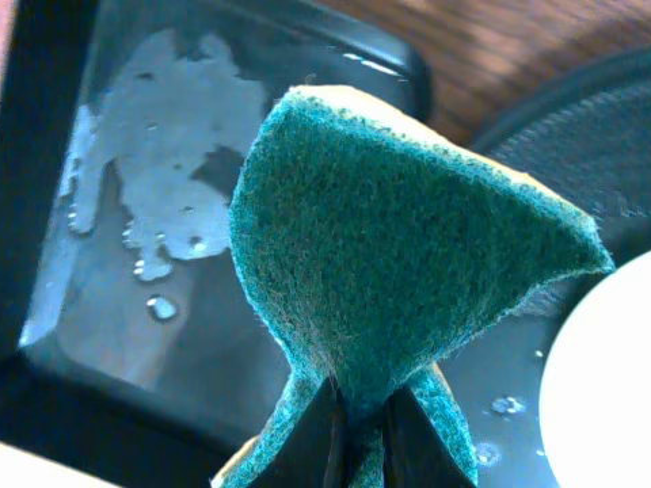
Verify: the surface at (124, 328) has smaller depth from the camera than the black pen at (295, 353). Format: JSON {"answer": null}
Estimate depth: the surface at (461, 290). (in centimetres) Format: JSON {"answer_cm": 7.6}
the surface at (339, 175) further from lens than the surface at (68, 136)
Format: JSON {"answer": false}
